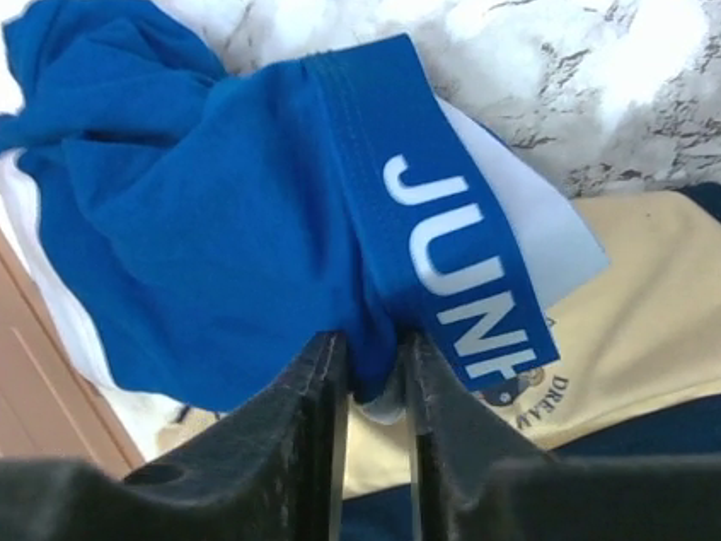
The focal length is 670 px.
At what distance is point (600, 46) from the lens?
177 millimetres

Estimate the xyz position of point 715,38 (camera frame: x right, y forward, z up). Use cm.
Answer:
(9.2, 16.6, 6.0)

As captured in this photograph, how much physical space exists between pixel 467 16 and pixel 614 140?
0.055 m

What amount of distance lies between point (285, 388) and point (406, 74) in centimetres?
8.7

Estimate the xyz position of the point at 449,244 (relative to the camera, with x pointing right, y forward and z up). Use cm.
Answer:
(1.9, 14.4, 0.6)

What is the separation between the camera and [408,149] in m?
0.151

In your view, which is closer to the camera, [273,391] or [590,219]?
[273,391]

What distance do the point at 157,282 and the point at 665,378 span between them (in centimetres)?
13.7

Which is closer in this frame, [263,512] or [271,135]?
[263,512]

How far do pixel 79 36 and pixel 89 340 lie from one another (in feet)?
0.301

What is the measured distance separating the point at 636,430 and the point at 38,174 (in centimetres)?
18.3

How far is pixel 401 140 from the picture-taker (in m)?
0.152

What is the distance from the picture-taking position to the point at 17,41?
0.192 m

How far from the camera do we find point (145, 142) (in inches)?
6.95

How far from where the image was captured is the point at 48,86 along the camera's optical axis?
7.19 inches

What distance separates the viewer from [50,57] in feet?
0.612

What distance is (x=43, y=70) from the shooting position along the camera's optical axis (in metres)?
0.186

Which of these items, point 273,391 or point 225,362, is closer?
point 273,391

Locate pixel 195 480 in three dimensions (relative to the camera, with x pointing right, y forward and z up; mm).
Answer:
(-17, 71, -22)

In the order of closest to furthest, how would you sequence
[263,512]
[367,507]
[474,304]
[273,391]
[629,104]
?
[263,512]
[273,391]
[474,304]
[629,104]
[367,507]

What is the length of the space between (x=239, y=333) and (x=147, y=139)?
0.056m

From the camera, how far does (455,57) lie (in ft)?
0.627

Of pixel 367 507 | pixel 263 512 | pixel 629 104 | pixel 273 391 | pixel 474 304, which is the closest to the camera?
pixel 263 512
